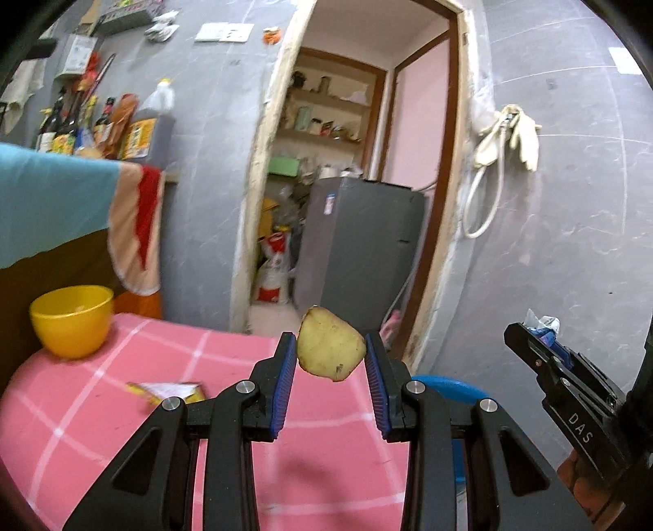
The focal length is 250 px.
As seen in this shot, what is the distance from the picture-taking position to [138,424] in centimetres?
15.6

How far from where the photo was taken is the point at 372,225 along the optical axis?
1162mm

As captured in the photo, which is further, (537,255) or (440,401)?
(537,255)

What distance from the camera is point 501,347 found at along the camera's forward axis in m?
0.689

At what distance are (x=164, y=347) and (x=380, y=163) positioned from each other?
190.8 centimetres

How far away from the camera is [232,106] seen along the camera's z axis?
55.1cm

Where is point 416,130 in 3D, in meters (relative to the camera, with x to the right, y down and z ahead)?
(0.569, -0.930, 1.340)

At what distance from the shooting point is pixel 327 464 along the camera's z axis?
179 mm

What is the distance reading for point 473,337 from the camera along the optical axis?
2.711 ft

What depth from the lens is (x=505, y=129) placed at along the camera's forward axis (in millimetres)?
585

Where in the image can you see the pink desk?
[102, 429]

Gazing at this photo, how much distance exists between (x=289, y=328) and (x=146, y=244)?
1039 millimetres

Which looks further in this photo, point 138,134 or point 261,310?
point 261,310

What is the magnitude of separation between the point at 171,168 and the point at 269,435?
0.734 m

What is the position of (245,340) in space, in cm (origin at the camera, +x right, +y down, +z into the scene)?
(-12.6, 10.0, 36.1)

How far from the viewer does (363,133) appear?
1886 mm

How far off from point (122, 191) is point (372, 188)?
1014mm

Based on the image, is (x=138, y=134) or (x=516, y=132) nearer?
(x=138, y=134)

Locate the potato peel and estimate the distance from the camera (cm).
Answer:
(330, 350), 11.1 cm
